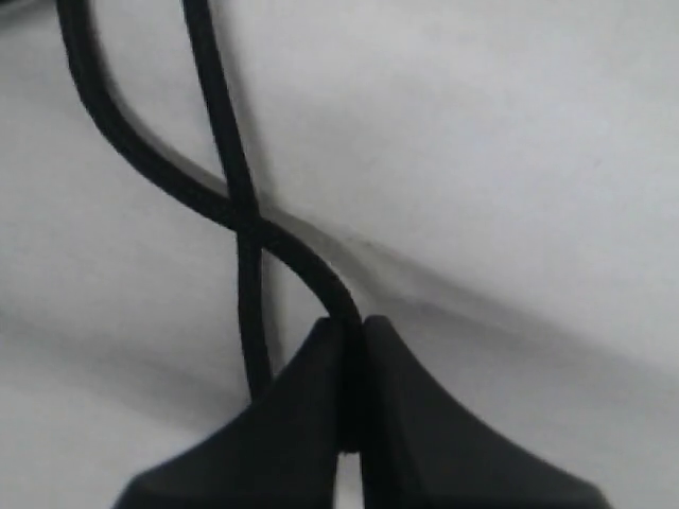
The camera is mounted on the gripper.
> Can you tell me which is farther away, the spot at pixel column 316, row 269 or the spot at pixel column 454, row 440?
the spot at pixel column 316, row 269
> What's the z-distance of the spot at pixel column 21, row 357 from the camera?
16.5 centimetres
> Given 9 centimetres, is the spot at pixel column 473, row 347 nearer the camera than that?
nope
